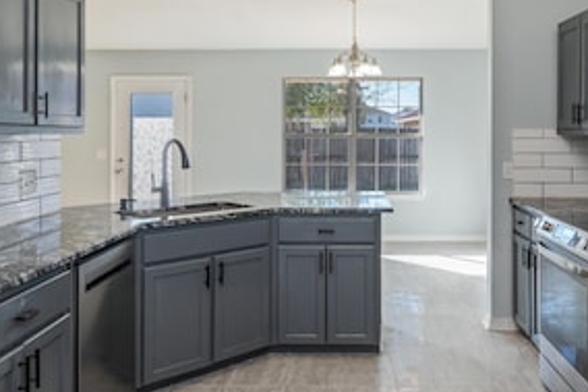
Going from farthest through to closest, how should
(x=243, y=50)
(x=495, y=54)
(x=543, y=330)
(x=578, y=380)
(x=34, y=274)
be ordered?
(x=243, y=50)
(x=495, y=54)
(x=543, y=330)
(x=578, y=380)
(x=34, y=274)

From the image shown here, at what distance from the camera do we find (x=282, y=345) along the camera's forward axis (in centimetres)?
361

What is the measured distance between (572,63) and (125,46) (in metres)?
5.73

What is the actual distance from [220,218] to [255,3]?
11.7 ft

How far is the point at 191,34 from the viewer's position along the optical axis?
23.1ft

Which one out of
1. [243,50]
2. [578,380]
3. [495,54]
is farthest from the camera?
[243,50]

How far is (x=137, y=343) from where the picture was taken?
3002 mm

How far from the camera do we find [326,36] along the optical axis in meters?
7.00

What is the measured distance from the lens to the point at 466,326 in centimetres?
408

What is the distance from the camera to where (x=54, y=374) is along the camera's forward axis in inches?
86.5

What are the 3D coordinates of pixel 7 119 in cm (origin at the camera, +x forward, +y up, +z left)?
(231, 31, 109)

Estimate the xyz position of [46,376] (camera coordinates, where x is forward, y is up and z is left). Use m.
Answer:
(2.13, -0.60, 0.83)

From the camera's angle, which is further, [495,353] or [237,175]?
[237,175]

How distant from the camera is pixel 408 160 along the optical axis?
7.58m

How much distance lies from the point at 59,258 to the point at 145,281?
32.6 inches

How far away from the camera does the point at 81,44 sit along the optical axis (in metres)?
2.95

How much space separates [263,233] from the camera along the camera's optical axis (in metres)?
3.46

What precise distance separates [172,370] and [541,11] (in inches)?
124

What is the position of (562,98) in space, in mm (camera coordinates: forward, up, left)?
(3634, 639, -1751)

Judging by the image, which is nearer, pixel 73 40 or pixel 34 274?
pixel 34 274

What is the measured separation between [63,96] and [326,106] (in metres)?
5.12

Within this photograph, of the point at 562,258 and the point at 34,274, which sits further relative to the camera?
the point at 562,258

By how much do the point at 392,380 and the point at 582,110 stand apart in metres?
1.91
